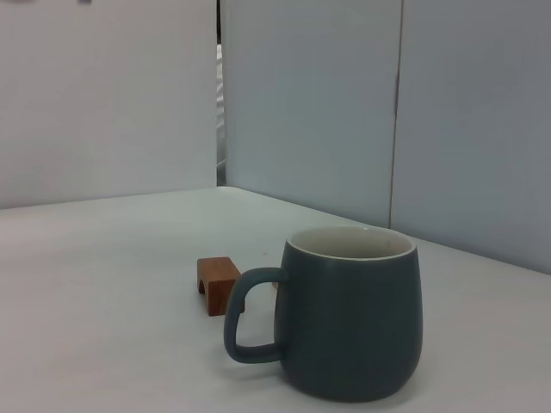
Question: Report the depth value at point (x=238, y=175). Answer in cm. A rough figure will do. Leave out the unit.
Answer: 97

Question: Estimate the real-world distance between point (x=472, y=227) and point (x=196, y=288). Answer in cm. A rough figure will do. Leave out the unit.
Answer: 33

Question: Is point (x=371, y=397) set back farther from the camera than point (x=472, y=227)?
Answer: no

